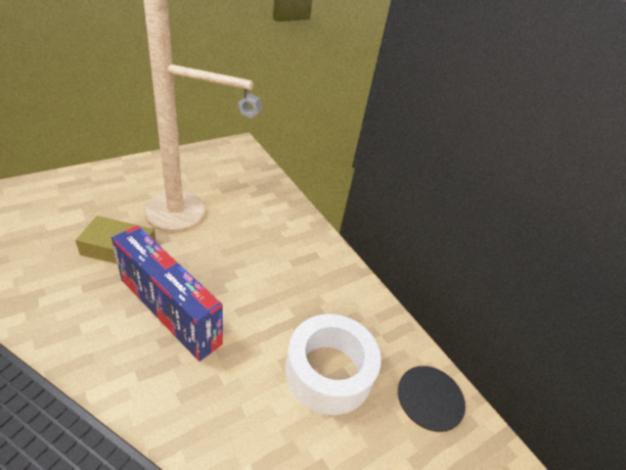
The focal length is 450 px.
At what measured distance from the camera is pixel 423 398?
57.5 centimetres

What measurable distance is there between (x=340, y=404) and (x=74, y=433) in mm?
292

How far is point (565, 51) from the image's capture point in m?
0.716

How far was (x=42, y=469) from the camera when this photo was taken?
449 millimetres

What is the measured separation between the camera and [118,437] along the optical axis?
1.580ft

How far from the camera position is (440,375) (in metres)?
0.603

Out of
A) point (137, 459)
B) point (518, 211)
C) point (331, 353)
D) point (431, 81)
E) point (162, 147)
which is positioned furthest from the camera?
point (431, 81)

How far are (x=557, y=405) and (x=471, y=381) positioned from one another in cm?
22.5

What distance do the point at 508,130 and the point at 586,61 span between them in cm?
17.5

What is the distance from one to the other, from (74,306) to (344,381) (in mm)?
378

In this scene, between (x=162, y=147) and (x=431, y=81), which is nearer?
(x=162, y=147)

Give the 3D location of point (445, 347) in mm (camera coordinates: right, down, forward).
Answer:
(348, 294, 1172)

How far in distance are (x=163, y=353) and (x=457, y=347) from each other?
80.1 cm

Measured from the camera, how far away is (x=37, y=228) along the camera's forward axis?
701mm

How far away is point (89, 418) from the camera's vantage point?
491mm

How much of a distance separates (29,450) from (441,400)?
0.471 metres

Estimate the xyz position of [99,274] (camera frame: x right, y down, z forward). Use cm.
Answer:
(-31.2, 5.8, 65.2)

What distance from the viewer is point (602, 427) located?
850mm

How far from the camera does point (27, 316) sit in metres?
0.587

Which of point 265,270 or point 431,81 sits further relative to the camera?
point 431,81

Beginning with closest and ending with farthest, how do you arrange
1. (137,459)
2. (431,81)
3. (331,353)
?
(137,459) < (331,353) < (431,81)

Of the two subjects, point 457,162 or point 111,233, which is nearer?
point 111,233

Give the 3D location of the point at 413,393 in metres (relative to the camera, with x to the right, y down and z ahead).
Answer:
(0.130, 0.205, 0.578)
